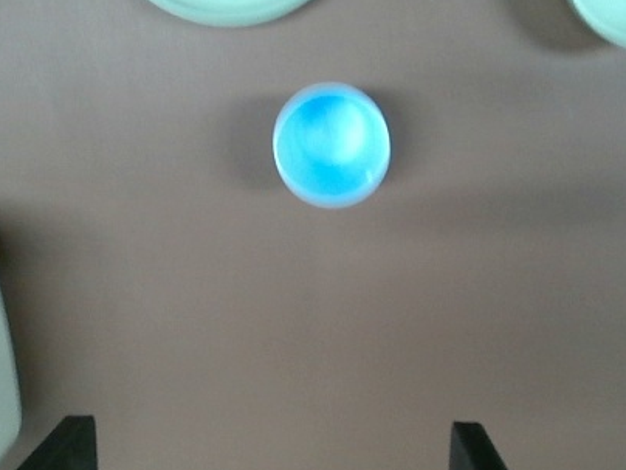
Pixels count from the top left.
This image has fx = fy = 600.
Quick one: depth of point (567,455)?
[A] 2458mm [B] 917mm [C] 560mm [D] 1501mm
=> C
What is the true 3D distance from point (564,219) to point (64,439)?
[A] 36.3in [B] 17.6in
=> B
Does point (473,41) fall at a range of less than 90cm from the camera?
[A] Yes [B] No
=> A
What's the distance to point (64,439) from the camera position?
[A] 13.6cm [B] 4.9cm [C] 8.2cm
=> A
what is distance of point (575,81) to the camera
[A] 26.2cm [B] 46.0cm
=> B
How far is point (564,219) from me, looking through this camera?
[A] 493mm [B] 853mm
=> A
